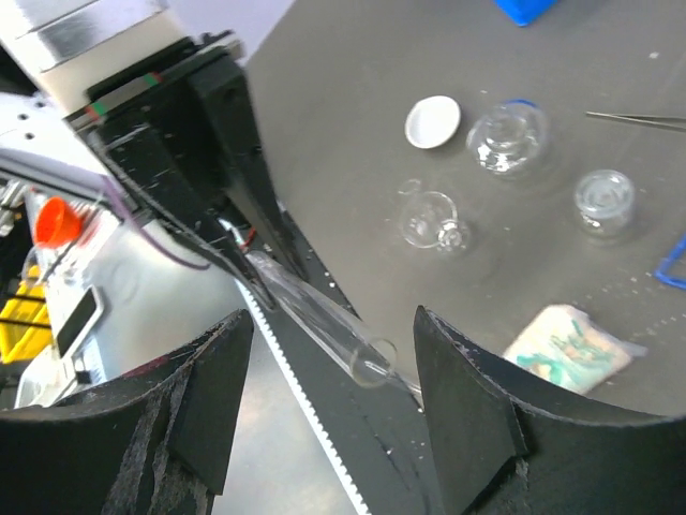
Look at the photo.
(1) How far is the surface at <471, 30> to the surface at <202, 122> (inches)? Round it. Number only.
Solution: 18
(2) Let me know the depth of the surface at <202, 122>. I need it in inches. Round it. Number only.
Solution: 8
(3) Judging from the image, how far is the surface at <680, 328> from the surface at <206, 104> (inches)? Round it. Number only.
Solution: 16
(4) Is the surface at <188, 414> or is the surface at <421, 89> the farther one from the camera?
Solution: surface at <421, 89>
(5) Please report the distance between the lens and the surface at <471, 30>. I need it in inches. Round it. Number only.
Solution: 20
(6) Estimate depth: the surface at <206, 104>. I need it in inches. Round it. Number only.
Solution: 7
